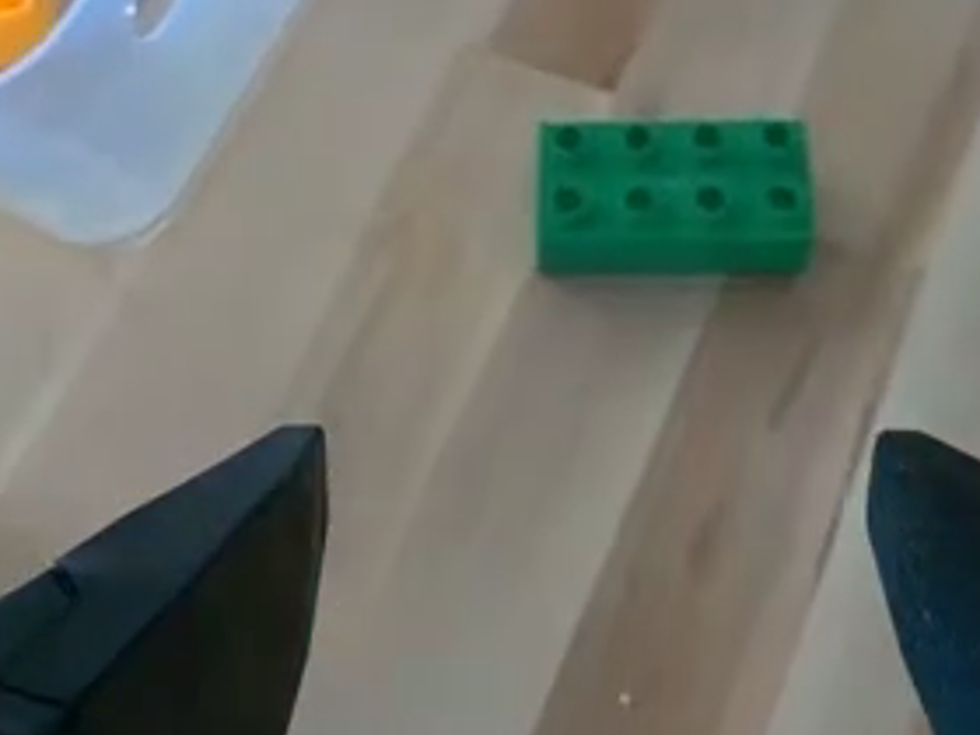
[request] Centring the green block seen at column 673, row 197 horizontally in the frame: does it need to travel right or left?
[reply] left
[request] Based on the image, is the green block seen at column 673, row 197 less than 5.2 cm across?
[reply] yes
